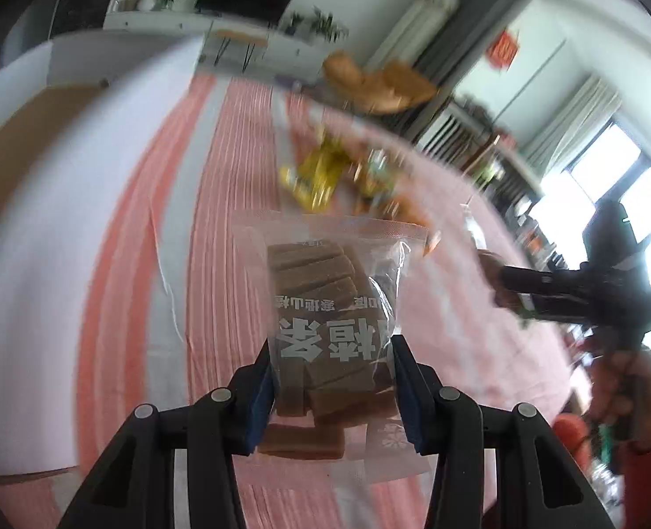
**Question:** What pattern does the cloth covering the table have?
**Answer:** Stripes

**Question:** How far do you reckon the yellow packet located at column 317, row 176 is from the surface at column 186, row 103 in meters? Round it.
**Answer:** 0.24

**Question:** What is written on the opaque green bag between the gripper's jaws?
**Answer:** The bag is clear, not opaque green; it bears white East Asian characters.

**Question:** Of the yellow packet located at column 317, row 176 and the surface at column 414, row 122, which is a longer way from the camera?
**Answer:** surface at column 414, row 122

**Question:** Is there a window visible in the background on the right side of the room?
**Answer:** Yes, a bright window is visible on the right side.

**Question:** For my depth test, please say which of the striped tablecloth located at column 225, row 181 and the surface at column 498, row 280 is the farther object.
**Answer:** striped tablecloth located at column 225, row 181

